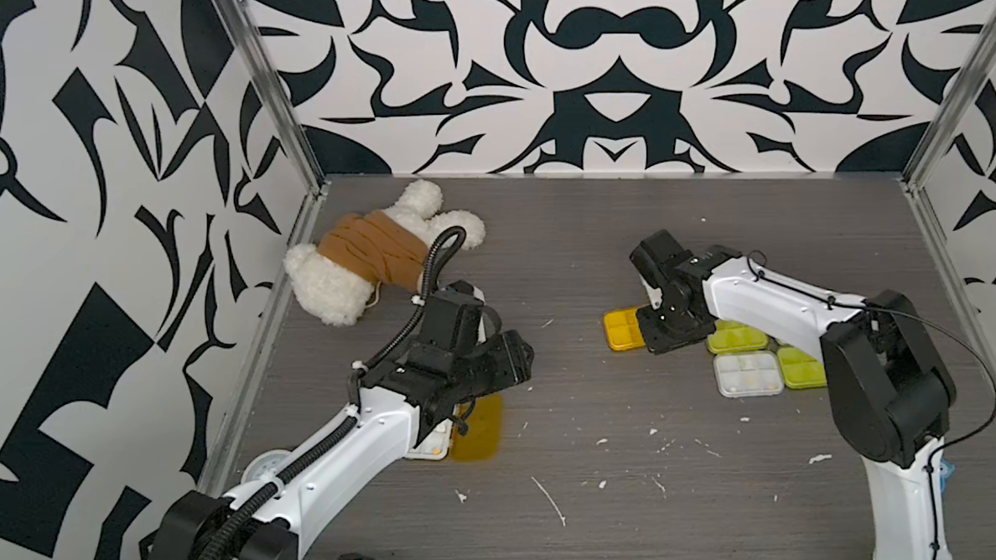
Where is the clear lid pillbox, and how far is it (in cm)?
(738, 375), 96.1 cm
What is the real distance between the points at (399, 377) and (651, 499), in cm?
41.4
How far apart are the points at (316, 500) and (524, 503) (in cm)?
43.1
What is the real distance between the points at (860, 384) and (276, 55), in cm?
101.8
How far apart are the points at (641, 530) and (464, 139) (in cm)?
75.0
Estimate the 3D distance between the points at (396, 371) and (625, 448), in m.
0.394
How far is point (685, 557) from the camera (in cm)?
81.1
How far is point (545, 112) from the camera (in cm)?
117.2
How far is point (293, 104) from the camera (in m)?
1.141
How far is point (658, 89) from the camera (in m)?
1.131
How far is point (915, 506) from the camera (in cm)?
59.3
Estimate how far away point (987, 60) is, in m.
1.050
